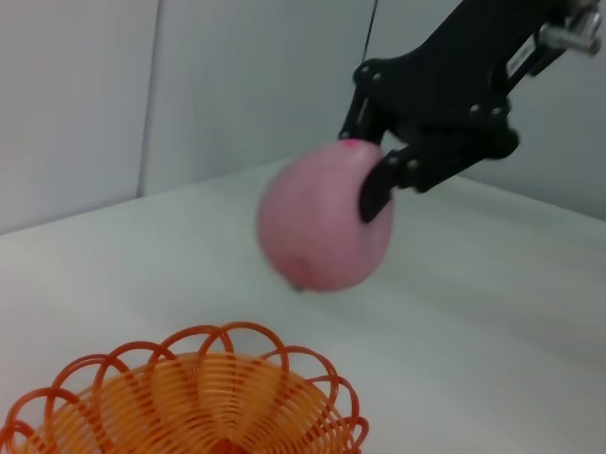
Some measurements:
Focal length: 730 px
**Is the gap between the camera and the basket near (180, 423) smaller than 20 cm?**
nope

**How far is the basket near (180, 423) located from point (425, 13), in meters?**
Around 0.662 m, point to point.

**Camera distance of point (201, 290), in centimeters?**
Maybe 50.1 cm.

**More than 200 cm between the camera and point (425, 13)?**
nope

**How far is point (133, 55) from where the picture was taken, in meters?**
It's 0.573 m away.

